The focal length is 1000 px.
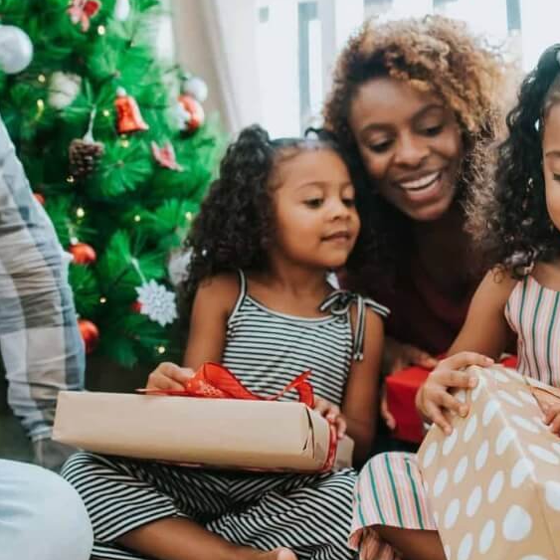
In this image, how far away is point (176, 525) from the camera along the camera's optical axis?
142cm

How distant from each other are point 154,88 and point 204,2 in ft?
2.15

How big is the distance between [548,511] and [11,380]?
99 cm

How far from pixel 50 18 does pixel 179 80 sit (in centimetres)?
38

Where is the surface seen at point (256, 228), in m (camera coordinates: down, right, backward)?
(-0.09, -0.04, -1.79)

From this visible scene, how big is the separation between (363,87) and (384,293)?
0.39 metres

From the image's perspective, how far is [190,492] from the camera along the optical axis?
153 cm

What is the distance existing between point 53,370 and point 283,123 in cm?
135

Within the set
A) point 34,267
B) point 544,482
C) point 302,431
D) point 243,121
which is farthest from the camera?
point 243,121

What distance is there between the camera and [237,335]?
1.75m

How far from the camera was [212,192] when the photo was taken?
185cm

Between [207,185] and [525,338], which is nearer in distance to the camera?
[525,338]

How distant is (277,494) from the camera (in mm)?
1523

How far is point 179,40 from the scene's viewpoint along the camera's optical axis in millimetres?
2615

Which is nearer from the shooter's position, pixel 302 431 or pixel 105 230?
pixel 302 431

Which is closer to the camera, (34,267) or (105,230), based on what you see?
(34,267)

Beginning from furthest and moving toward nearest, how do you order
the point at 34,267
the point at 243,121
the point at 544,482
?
1. the point at 243,121
2. the point at 34,267
3. the point at 544,482

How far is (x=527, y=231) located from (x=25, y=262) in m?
0.80

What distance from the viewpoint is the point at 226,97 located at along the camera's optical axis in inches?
100

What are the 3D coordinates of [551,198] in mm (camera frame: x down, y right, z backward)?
(-109, 363, -1348)

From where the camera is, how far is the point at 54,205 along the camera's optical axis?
6.16 feet

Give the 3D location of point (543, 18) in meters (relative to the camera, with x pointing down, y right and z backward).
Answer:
(-0.66, 0.67, -2.54)

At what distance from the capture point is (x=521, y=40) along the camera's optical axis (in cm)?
233
